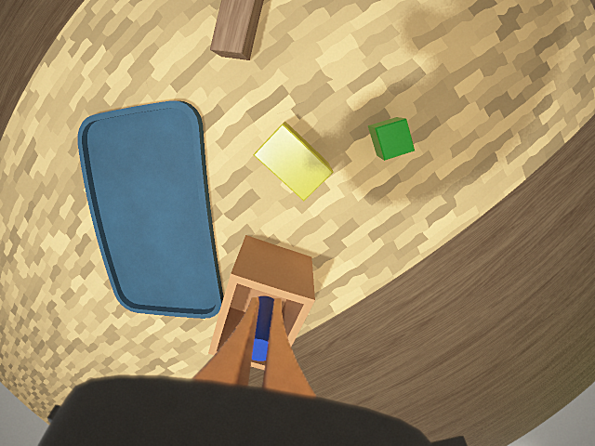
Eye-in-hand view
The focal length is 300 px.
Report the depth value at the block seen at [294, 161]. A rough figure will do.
Relative to the camera, the block seen at [294, 161] sits at a depth of 10 inches.
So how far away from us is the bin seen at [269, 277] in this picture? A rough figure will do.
The bin seen at [269, 277] is at a depth of 11 inches.
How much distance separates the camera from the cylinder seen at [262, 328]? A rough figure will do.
The cylinder seen at [262, 328] appears at a camera distance of 12 inches.
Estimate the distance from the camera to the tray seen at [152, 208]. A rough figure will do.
The z-distance from the camera to the tray seen at [152, 208] is 13 inches.
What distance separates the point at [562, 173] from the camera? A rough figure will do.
The distance from the camera to the point at [562, 173] comes out to 46 inches.
